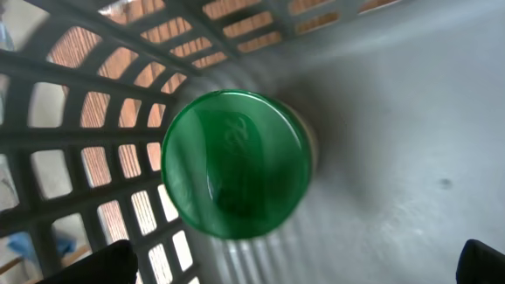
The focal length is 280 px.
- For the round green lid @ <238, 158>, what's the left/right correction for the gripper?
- Something like 0.017 meters left.
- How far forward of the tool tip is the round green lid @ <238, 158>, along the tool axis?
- That'd be 0.036 meters.
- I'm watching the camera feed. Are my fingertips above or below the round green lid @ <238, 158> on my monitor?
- In the image, the fingertips are below the round green lid @ <238, 158>.
